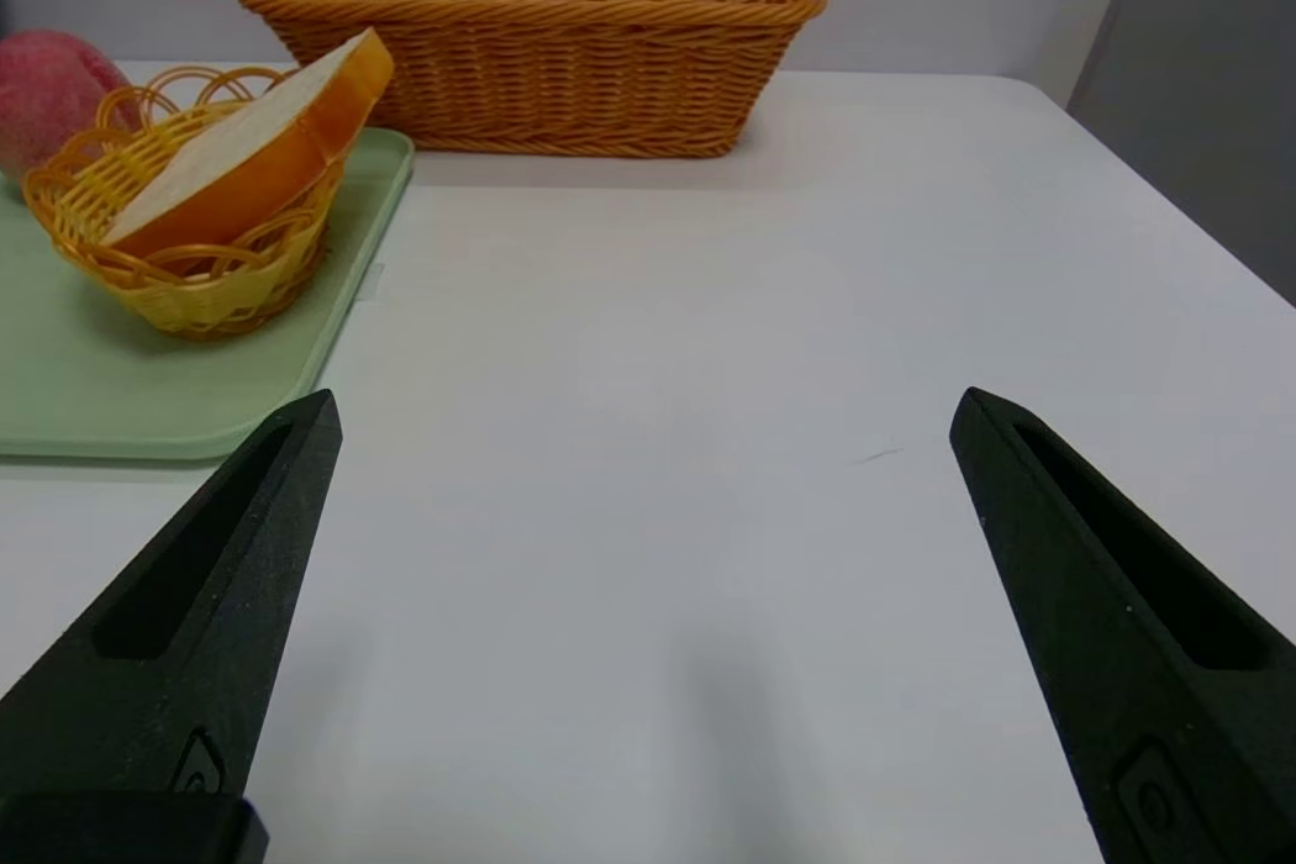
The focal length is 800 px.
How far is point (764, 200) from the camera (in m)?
0.407
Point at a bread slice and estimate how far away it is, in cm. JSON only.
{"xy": [257, 158], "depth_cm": 27.0}
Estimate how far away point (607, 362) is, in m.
0.301
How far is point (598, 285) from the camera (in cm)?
34.3
